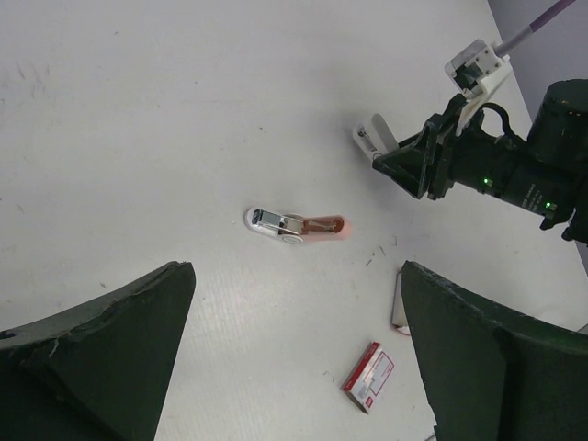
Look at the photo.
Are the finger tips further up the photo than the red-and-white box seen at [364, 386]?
Yes
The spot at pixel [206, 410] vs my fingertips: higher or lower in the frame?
Lower
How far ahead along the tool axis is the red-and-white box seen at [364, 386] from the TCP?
3.3cm
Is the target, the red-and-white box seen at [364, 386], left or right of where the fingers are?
Right
